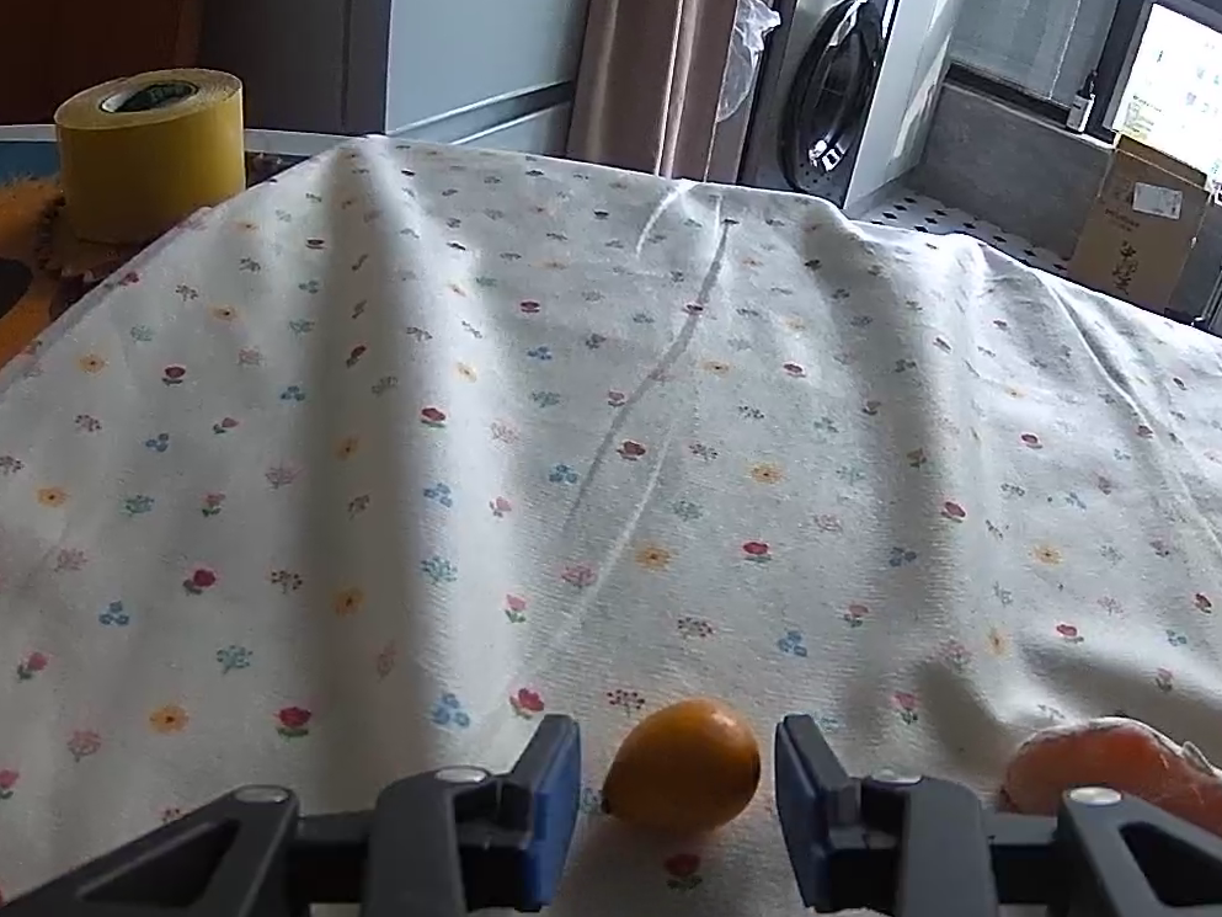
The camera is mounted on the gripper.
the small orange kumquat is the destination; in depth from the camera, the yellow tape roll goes closer
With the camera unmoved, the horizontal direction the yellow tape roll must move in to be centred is right.
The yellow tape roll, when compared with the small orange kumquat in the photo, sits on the left.
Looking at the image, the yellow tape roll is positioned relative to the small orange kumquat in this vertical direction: up.
